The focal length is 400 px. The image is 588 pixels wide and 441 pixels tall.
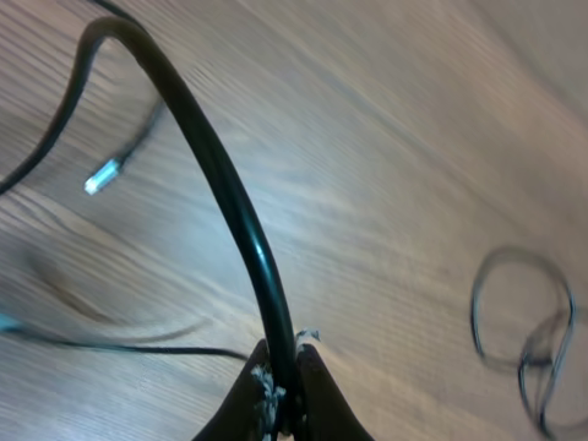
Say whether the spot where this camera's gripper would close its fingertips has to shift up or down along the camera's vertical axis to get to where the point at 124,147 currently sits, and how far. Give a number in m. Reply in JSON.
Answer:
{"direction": "up", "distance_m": 0.089}

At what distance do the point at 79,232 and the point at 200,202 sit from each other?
0.091 meters

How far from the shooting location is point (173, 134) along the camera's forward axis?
12.30 inches

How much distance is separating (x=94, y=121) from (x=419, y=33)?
12.23 inches

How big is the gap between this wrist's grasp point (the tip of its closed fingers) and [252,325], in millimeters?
251

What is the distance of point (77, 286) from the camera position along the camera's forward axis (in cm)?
29.0

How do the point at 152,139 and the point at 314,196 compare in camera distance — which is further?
the point at 314,196

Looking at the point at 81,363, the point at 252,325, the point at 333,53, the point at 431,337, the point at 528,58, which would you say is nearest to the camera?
the point at 81,363

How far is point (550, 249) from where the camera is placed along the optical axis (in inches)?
18.20

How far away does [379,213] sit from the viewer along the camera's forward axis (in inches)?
14.93

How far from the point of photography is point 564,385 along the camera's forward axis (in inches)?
18.67

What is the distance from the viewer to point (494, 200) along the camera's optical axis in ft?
1.411

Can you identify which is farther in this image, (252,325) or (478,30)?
(478,30)

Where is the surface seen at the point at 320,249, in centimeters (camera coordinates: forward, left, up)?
(35.8, -2.4, -2.6)

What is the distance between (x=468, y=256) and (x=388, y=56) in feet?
0.720

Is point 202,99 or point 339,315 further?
point 339,315

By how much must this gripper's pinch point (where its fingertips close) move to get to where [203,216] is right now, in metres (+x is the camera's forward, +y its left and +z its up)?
(0.227, 0.072, 0.037)

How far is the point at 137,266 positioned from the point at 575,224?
49.0 cm

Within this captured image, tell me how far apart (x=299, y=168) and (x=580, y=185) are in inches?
14.35

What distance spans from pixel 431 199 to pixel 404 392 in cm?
19.5

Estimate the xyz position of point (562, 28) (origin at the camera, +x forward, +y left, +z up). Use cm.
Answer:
(46.2, -31.5, 22.4)

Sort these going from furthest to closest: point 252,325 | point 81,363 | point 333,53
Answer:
point 333,53
point 252,325
point 81,363

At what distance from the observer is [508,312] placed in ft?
1.445

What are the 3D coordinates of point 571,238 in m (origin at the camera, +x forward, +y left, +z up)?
(0.474, -0.333, -0.021)

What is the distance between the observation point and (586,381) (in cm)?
48.7

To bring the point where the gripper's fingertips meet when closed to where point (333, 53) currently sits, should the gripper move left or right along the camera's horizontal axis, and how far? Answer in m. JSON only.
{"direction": "right", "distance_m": 0.037}

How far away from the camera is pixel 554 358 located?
46.8 cm
